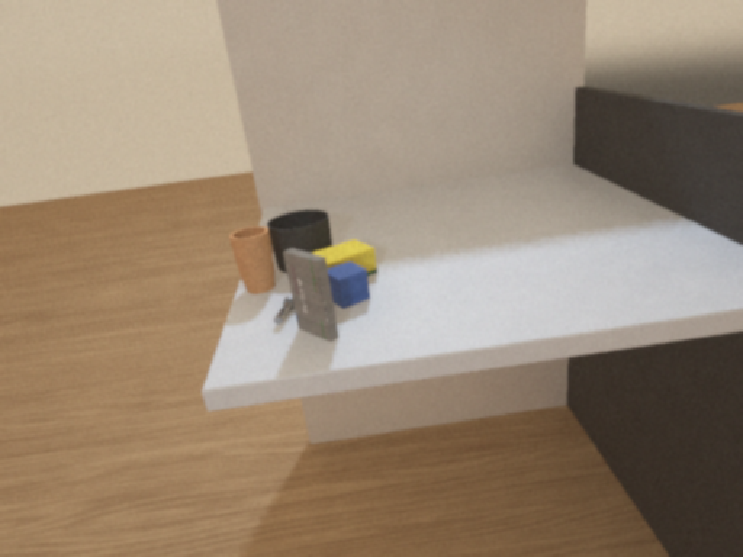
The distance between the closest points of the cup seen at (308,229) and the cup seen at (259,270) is 2.6 cm.
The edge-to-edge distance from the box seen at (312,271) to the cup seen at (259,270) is 13.0 cm.
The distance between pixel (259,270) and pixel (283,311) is 10.5 cm.
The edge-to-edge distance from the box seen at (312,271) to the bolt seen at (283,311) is 2.3 cm.
